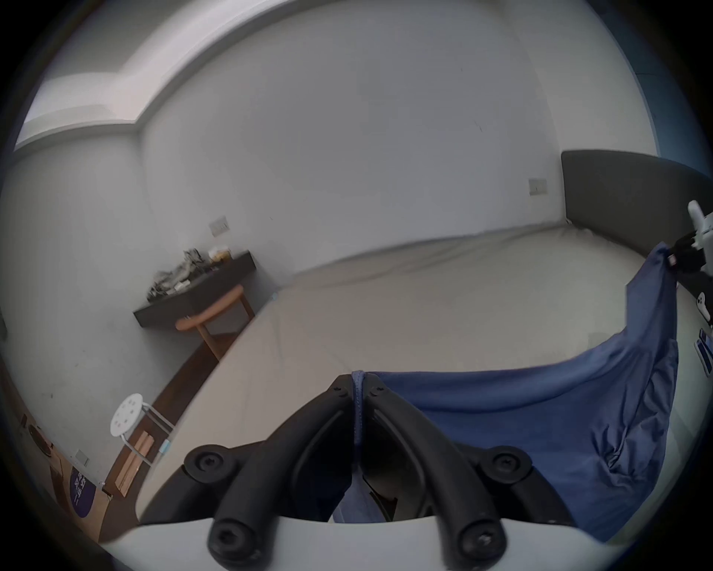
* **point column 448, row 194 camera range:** 42.2 in
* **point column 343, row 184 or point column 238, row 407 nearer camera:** point column 238, row 407
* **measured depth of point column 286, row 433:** 2.4 in
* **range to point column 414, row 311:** 25.4 in
